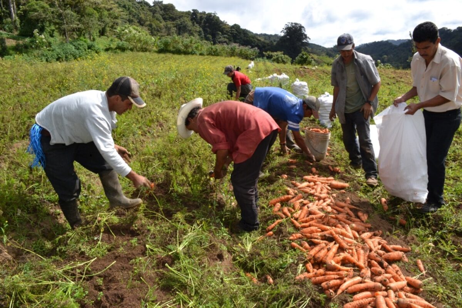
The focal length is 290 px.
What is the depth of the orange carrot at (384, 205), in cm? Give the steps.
Edges: (381, 197), (387, 210)
Physical size: about 17.6 cm
Apparent size = sqrt((387 - 381)^2 + (210 - 197)^2) = 14 px
Depth = focal length * physical size / apparent size = 290 * 17.6 / 14 = 364.6 cm
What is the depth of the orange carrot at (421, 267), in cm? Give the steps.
Edges: (417, 259), (424, 274)
Physical size: about 15.5 cm
Apparent size = sqrt((424 - 417)^2 + (274 - 259)^2) = 17 px
Depth = focal length * physical size / apparent size = 290 * 15.5 / 17 = 264.4 cm
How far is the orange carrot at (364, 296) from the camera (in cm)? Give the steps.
Edges: (352, 297), (374, 293)
Physical size: about 18.4 cm
Apparent size = sqrt((374 - 352)^2 + (297 - 293)^2) = 22 px
Depth = focal length * physical size / apparent size = 290 * 18.4 / 22 = 242.5 cm
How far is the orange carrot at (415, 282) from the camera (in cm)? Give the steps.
Edges: (405, 278), (422, 285)
Physical size: about 16.2 cm
Apparent size = sqrt((422 - 405)^2 + (285 - 278)^2) = 18 px
Depth = focal length * physical size / apparent size = 290 * 16.2 / 18 = 261.0 cm
